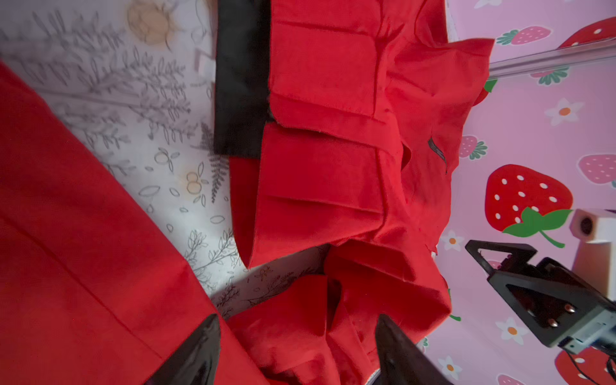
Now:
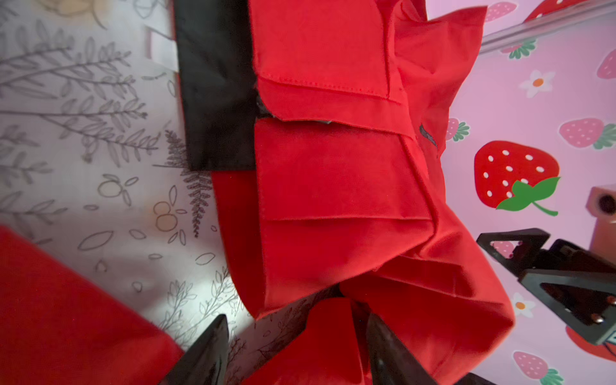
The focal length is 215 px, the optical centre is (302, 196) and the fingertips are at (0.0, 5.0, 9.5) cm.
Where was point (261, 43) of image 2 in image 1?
[276, 68]
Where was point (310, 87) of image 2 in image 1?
[308, 103]
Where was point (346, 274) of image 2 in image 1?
[313, 245]
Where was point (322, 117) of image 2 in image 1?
[314, 126]
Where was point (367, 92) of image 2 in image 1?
[355, 111]
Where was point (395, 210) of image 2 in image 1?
[355, 202]
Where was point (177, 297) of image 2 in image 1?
[194, 242]
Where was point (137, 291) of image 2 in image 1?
[169, 231]
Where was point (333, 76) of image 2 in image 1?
[328, 97]
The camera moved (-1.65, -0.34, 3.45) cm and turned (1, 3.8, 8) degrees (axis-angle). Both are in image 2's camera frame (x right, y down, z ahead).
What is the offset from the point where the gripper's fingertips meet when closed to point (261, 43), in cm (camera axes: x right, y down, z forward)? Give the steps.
Match in image 1: (276, 68)
Lens distortion: small
Without the rotation = (276, 68) rotated by (-1, -3.8, -8) degrees = (244, 77)
Disparity in y = 77 - 43 = 34 px
Pixels from centre = 77 - 196 = -119 px
Depth = (focal length * move down - pixels from centre * move ahead) / disparity = (215 * (-0.34) - (-119) * 3.45) / 34 = (-73.1 - (-410.55)) / 34 = 337.45 / 34 = 9.9 cm
Right of the camera: about -1.9 cm
Down from the camera: about -6.6 cm
From the fingertips = (right, down, depth) - fingertips = (-1.9, -6.6, 9.9) - (0.0, 5.0, 9.5) = (-1.9, -11.6, 0.4) cm
Between the fingers? no
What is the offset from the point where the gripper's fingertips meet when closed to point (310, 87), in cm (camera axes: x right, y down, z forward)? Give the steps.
Match in image 1: (308, 103)
Lens distortion: small
Without the rotation = (308, 103) rotated by (-1, -3.8, -8) degrees = (281, 108)
Disparity in x = 281 - 310 = -29 px
Pixels from centre = 281 - 302 = -21 px
Depth = (focal length * move right - pixels from centre * move ahead) / disparity = (215 * (-1.65) - (-21) * 3.45) / (-29) = (-354.75 - (-72.45)) / (-29) = -282.3 / (-29) = 9.7 cm
Right of the camera: about 0.3 cm
Down from the camera: about -4.6 cm
From the fingertips = (right, down, depth) - fingertips = (0.3, -4.6, 9.7) - (0.0, 5.0, 9.5) = (0.3, -9.6, 0.2) cm
Between the fingers? no
